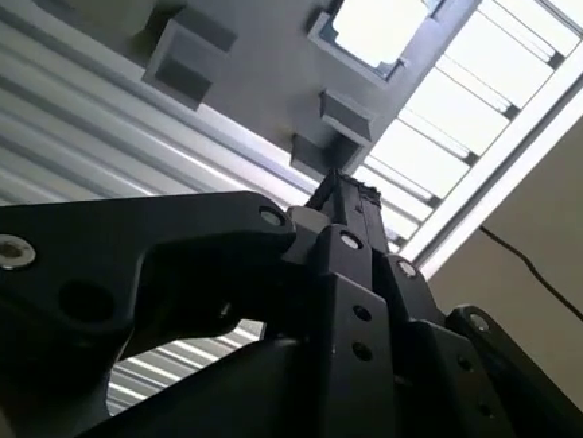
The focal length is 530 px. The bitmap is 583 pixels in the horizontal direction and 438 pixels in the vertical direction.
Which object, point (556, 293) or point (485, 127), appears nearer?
point (485, 127)

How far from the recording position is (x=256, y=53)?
31.7 centimetres

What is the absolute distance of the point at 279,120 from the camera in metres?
0.339

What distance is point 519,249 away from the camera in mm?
1350

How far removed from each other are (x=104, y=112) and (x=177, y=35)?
3.73 inches

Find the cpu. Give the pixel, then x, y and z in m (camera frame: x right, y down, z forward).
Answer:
[379,15], at (0.048, -0.111, 0.287)

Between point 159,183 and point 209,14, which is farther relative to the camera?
point 159,183

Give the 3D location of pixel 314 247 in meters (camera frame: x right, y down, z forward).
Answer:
(0.005, 0.006, 0.119)

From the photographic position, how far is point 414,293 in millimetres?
114

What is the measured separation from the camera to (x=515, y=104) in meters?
0.331

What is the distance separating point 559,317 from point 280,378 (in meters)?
1.609

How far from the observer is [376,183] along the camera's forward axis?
0.365 meters

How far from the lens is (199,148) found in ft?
1.174

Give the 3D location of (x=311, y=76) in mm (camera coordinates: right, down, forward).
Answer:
(12, -86, 322)

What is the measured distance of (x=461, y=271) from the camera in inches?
55.33

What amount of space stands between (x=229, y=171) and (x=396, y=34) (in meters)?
0.144

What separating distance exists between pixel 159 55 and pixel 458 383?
247mm

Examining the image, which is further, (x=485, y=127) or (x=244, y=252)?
(x=485, y=127)
